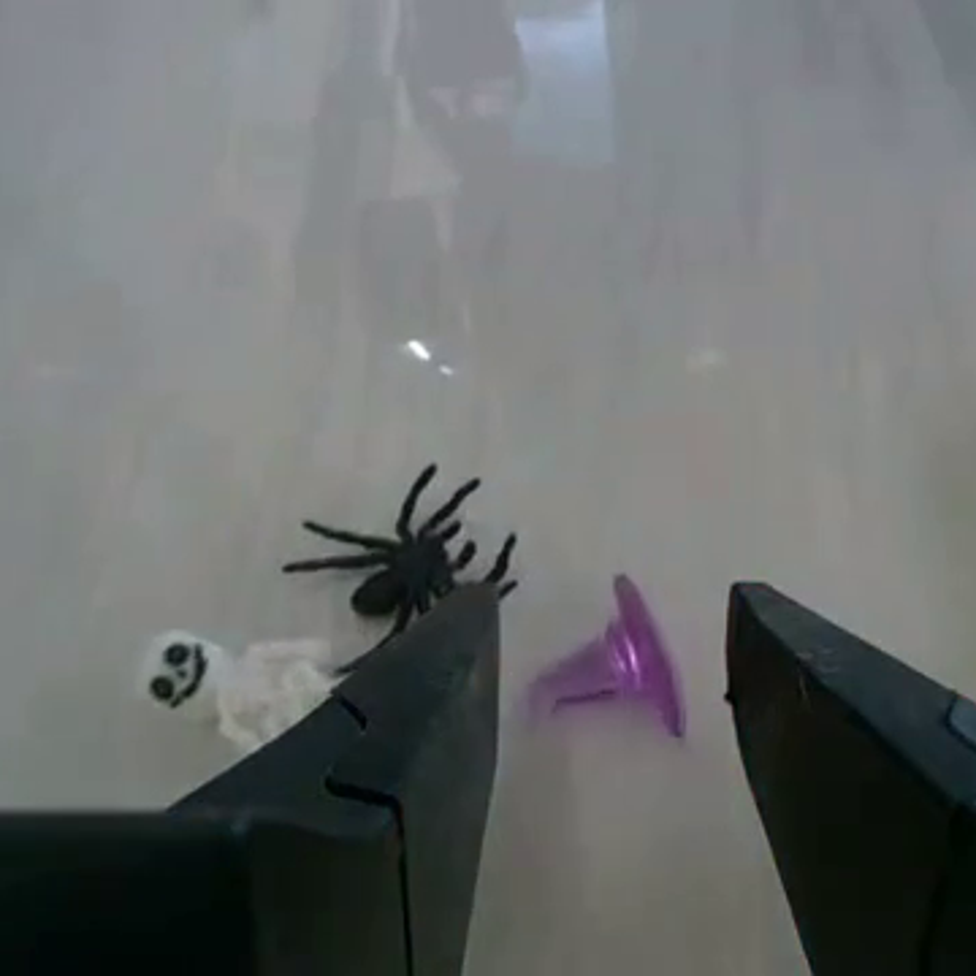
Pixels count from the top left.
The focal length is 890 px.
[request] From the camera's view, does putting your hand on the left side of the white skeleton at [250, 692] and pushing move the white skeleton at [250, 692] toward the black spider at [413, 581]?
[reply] yes
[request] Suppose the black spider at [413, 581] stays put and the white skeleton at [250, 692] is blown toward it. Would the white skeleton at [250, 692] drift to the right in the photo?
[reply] yes
